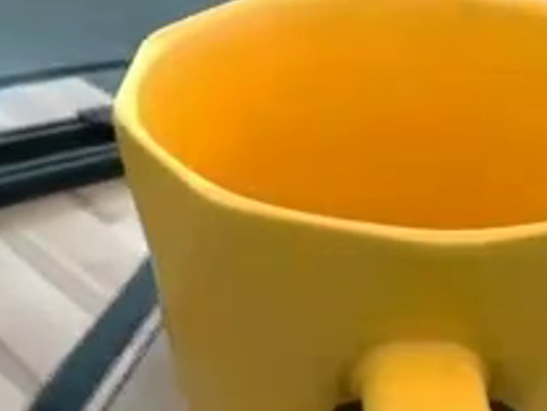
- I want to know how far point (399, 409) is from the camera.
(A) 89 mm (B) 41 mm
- A
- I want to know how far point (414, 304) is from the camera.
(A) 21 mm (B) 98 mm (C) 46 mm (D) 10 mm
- B
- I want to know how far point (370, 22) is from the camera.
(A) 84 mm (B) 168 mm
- B
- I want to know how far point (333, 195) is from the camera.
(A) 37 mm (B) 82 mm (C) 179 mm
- C
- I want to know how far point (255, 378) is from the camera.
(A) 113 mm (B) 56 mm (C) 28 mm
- A
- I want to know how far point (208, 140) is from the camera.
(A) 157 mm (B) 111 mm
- A
